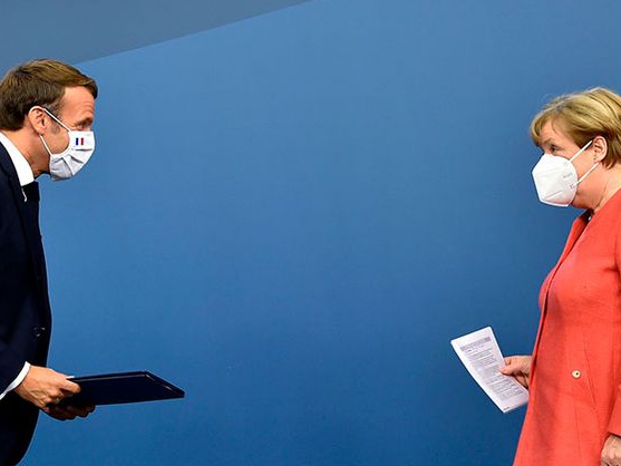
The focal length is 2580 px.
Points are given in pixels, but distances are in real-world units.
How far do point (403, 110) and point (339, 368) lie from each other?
85cm

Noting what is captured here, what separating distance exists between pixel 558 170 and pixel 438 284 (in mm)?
2570

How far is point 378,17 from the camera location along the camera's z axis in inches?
326

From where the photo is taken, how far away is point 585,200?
561cm

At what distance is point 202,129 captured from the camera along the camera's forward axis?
8188 millimetres

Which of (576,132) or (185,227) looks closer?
(576,132)

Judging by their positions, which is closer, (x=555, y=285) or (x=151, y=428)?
(x=555, y=285)

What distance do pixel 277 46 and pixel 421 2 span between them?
490 millimetres

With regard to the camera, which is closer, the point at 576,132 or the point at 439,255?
the point at 576,132

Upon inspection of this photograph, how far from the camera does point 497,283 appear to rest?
819 cm

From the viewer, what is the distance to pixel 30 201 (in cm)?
566

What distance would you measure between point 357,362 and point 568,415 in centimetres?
284

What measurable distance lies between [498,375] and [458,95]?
246 cm

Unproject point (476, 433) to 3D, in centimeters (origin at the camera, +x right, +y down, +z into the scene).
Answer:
(52, 63, 809)

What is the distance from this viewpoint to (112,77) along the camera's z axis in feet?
26.9

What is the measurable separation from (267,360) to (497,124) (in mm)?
1063

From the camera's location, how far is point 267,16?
27.1 feet

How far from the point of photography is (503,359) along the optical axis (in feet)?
19.7

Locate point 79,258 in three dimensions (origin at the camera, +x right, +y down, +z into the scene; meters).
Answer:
(-0.73, 0.08, 8.11)

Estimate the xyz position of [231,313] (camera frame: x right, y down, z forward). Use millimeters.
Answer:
(-249, 254, 8111)

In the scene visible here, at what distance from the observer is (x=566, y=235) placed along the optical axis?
8.16m
